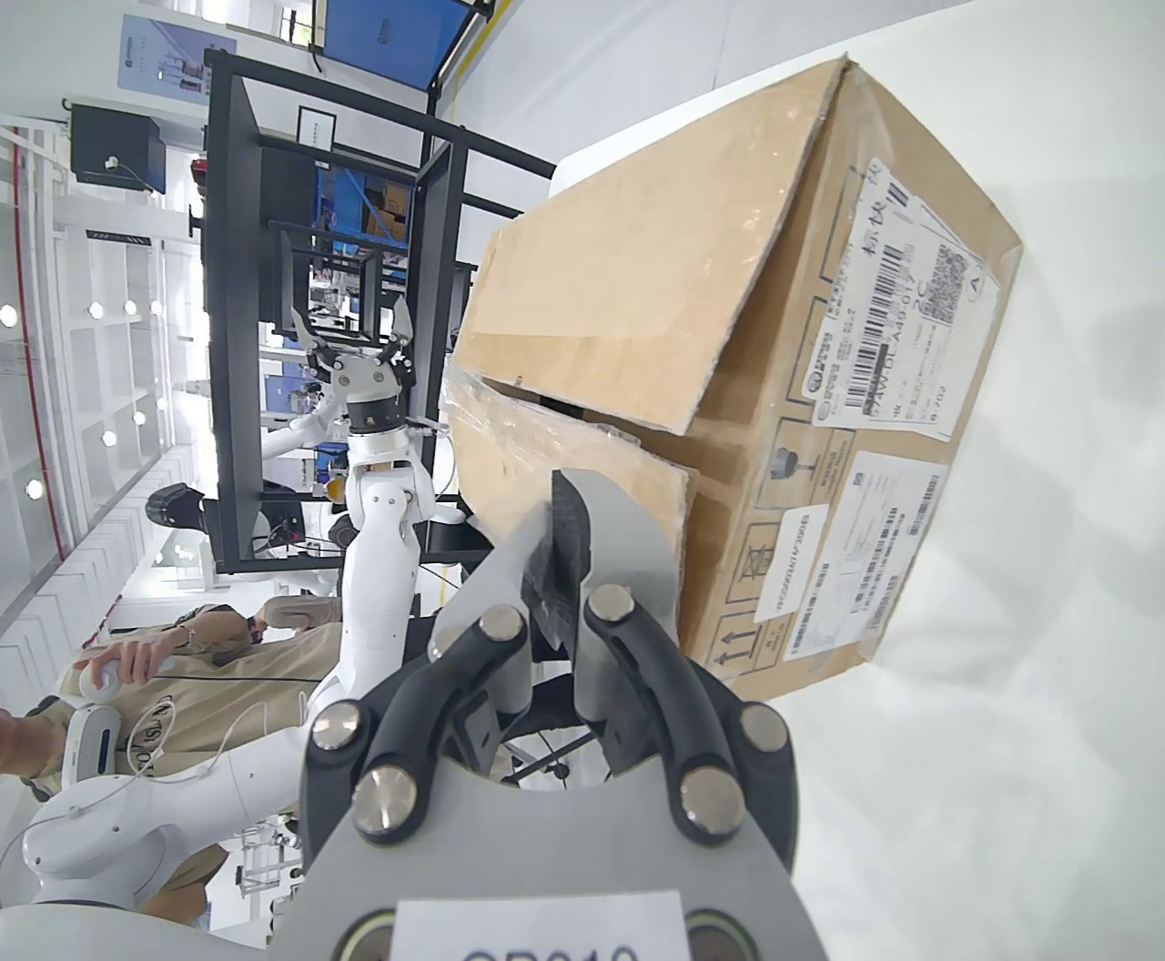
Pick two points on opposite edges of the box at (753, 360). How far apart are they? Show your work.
Real size ≈ 33.5 cm
Edges: (487, 250), (956, 445)
Apparent size = sqrt((956 - 487)^2 + (445 - 250)^2) = 508 px
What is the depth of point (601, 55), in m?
1.58
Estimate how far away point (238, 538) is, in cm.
75.1
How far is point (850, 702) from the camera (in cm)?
26.2
